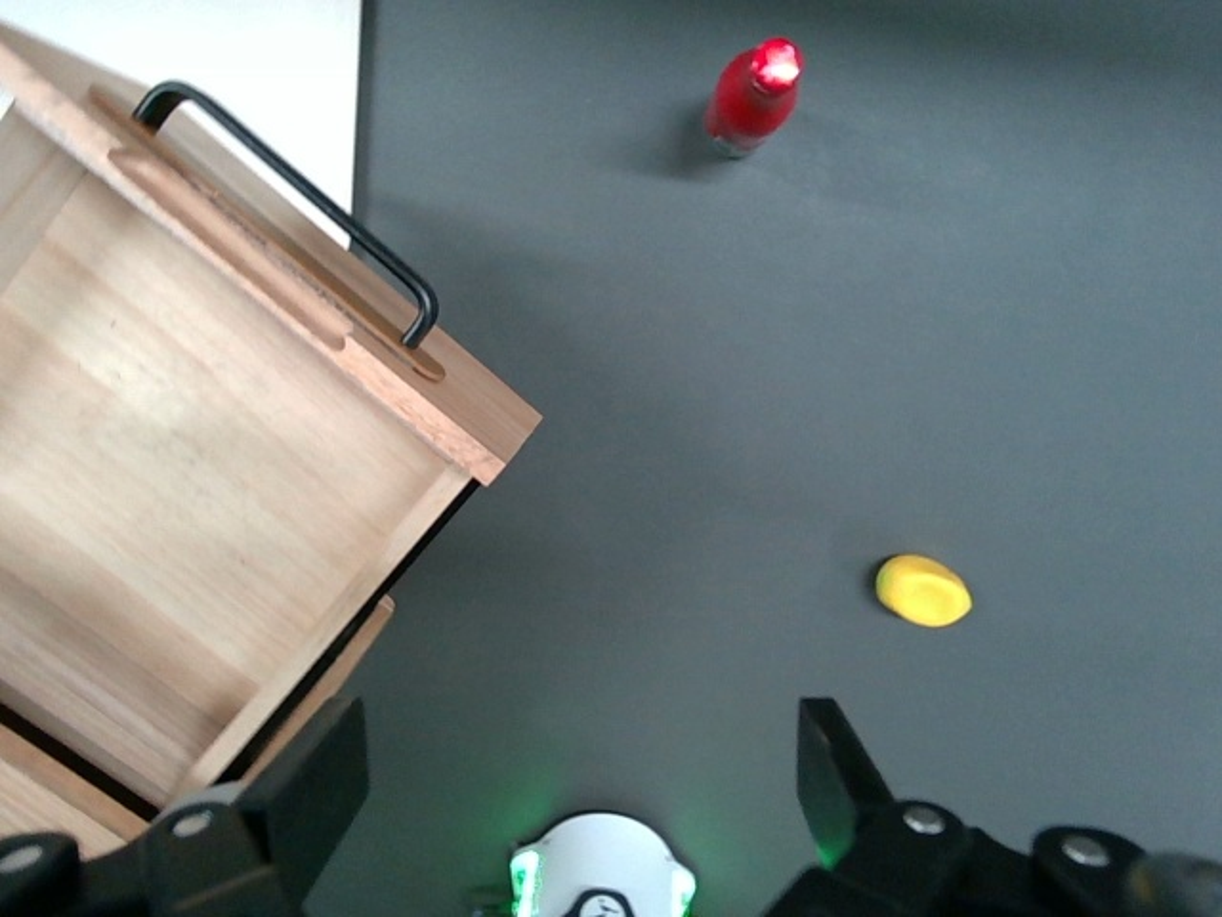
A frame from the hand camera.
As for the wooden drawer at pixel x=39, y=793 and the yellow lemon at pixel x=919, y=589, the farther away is the yellow lemon.
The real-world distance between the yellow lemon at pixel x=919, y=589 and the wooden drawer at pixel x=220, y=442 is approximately 55.7 centimeters.
